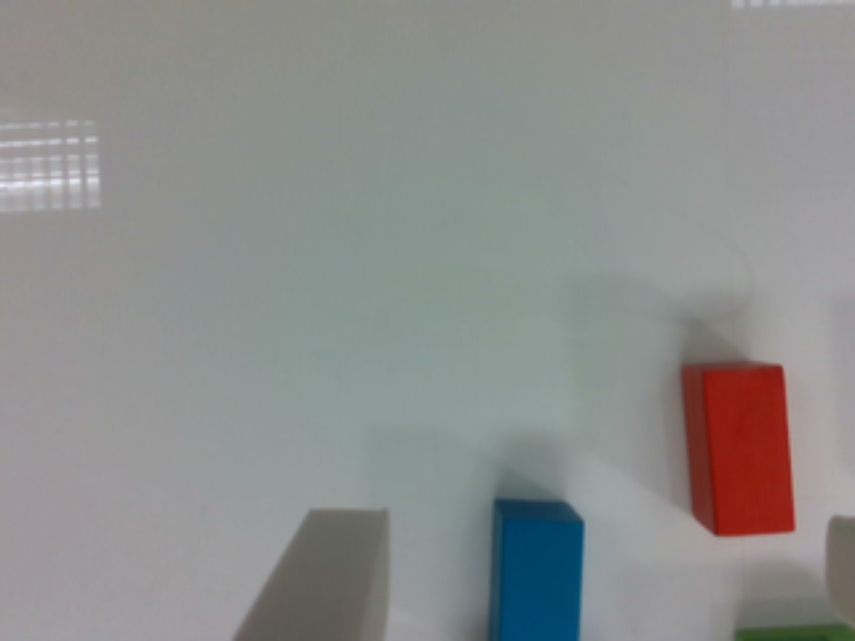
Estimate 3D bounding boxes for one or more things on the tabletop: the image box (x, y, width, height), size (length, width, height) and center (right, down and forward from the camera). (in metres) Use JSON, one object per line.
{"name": "red block", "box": [681, 363, 115, 174], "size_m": [0.059, 0.030, 0.028], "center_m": [0.111, 0.045, 0.302]}

